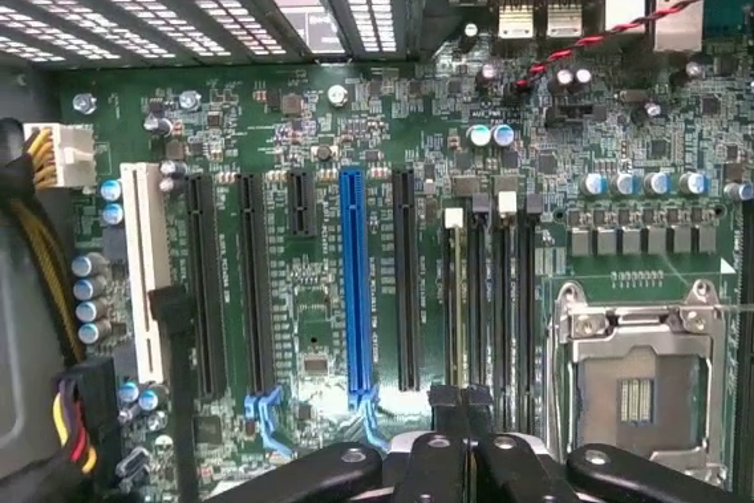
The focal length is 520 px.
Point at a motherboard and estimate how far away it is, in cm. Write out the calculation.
Location: (378, 232)
Edges: (79, 291), (742, 249)
Size in pixels = √((742 − 79)² + (291 − 249)²) = 664 px
True size ≈ 27.2 cm
Depth = focal length × true size ÷ size in pixels = 520 × 27.2 ÷ 664 = 21.3 cm
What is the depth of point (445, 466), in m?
0.097
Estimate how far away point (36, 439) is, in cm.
19.8
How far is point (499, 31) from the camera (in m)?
0.192
